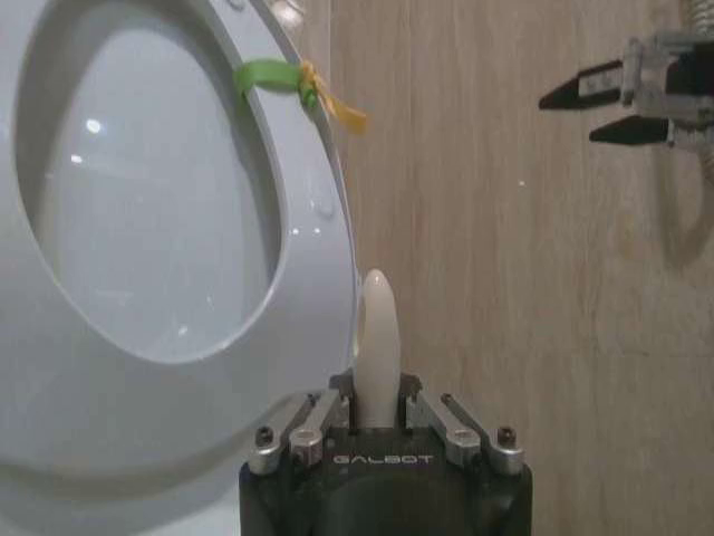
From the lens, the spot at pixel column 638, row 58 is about 247mm away.
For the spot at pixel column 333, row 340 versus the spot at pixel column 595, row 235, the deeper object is the spot at pixel column 595, row 235.
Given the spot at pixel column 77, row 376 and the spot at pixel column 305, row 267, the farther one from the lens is the spot at pixel column 305, row 267.
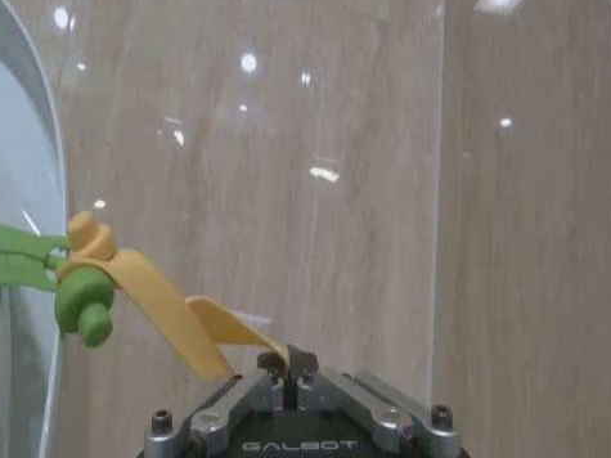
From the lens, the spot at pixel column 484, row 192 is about 424mm away.
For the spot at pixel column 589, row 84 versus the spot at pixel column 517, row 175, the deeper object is the spot at pixel column 517, row 175.
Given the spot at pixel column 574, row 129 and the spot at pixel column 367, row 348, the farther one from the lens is the spot at pixel column 367, row 348.
